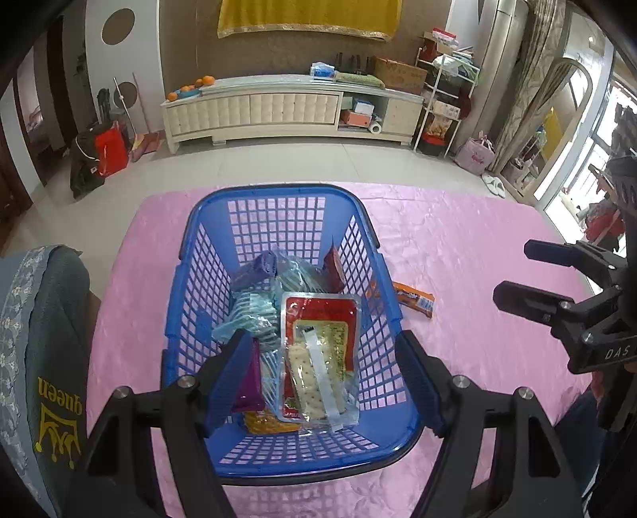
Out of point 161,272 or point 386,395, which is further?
point 161,272

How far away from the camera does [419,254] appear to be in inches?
14.73

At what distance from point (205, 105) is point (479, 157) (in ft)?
5.759

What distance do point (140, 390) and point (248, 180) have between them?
3.611ft

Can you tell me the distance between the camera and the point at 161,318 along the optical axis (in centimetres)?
26.6

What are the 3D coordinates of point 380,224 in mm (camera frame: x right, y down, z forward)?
(96, -74, 404)

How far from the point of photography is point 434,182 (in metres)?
1.263

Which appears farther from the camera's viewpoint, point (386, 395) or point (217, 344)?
point (217, 344)

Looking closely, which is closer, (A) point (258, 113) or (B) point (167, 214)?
(B) point (167, 214)

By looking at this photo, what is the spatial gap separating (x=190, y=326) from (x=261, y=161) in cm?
124.9

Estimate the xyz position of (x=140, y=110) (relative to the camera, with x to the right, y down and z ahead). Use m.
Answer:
(-1.249, -1.081, 1.062)

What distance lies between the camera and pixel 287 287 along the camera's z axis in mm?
246

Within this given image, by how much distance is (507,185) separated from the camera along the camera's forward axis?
1.384m

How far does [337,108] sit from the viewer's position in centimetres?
119.7

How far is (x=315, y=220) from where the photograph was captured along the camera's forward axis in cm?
27.0

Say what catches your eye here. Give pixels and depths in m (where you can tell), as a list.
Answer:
- pink table cover (458, 247): 0.393 m
- blue mesh basket (279, 193)
- purple packet (249, 383)

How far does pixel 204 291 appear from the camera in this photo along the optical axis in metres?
0.214

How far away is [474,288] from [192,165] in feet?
4.700
